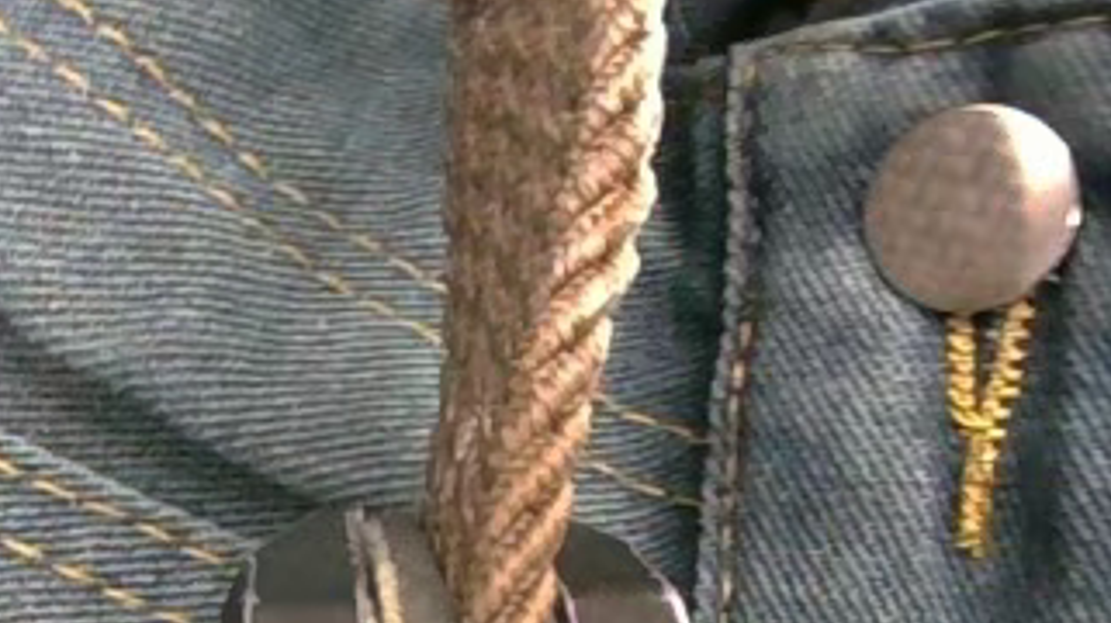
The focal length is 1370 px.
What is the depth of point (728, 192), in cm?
11.9
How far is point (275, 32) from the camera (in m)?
0.122
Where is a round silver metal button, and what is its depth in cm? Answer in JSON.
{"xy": [974, 212], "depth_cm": 10.3}
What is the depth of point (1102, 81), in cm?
9.9
